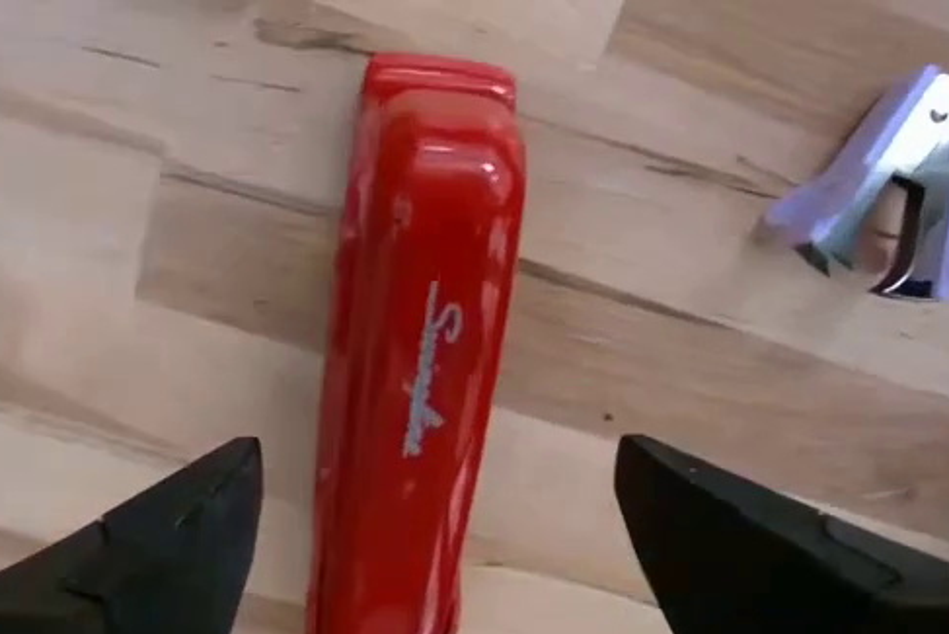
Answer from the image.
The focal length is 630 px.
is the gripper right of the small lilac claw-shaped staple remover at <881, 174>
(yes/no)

No.

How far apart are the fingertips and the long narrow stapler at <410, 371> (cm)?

About 2.0cm.

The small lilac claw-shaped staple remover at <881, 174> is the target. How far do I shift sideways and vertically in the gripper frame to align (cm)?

The gripper should go 11.2cm right and 4.3cm up.

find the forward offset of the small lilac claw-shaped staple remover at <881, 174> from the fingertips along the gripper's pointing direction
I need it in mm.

Looks like 66mm.

